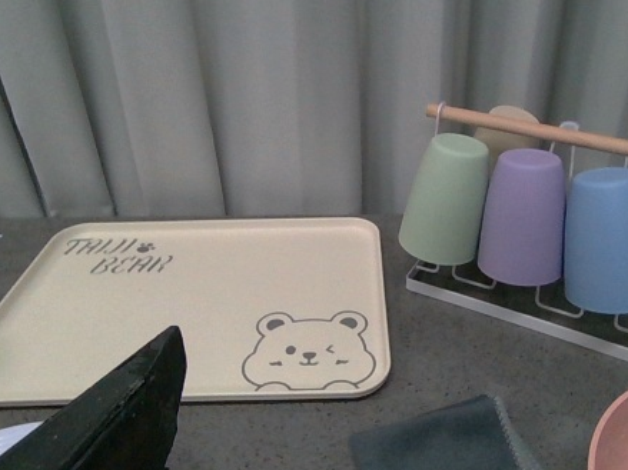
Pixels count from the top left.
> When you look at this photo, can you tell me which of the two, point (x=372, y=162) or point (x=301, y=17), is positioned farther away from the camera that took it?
point (x=372, y=162)
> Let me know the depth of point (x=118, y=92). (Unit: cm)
66.2 centimetres
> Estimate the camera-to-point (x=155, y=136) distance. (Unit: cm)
67.2 centimetres
